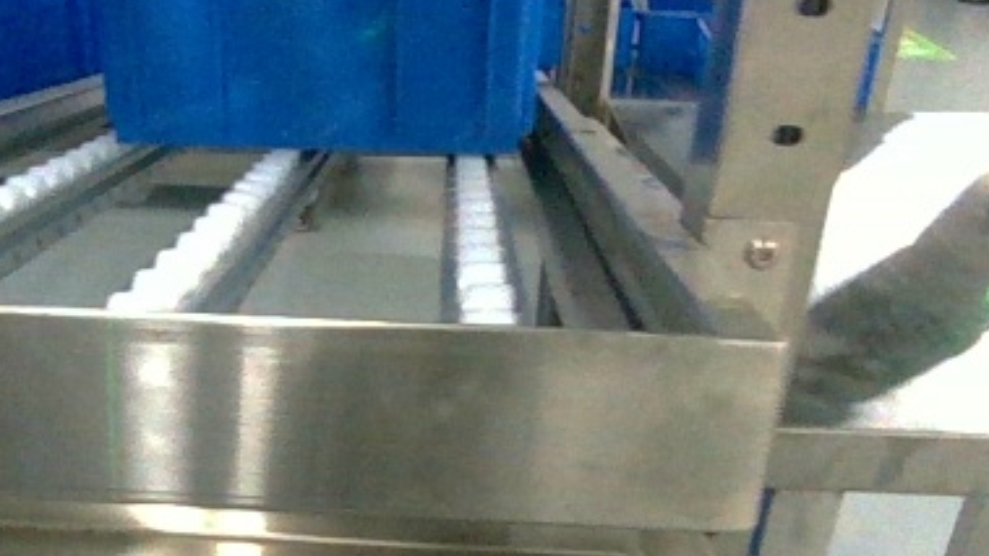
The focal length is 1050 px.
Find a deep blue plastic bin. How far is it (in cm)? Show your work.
Position in the image: (264, 27)
Edges: (103, 31), (538, 31)
Span in the image = 538 - 103 = 435 px
Actual span ≈ 31.8 cm
Depth = focal length · actual span / span in the image = 1050 · 31.8 / 435 = 76.8 cm
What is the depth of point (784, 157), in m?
0.411
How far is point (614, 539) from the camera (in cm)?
35.9
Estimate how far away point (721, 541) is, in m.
0.494
